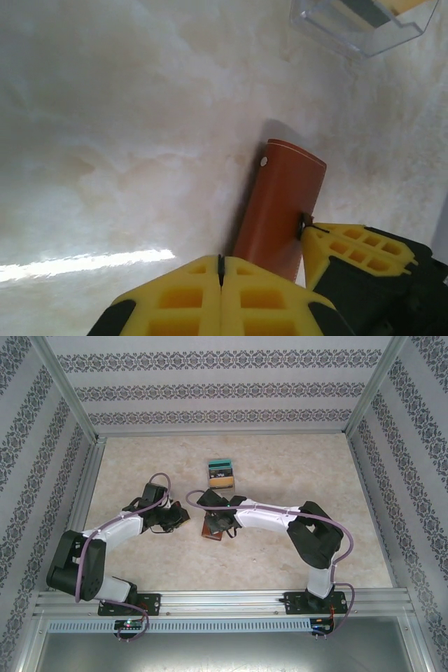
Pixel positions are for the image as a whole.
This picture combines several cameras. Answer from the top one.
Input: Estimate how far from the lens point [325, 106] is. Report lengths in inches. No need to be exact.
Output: Looks like 9 in.
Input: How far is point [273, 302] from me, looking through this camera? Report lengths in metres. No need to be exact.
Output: Depth: 0.07 m.
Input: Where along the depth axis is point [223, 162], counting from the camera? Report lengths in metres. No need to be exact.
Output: About 0.17 m.
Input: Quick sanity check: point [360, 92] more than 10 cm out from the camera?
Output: Yep.
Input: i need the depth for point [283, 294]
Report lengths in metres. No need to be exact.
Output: Close to 0.07 m.
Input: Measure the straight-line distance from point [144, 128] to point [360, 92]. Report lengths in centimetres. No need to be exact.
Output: Looks like 22 cm.
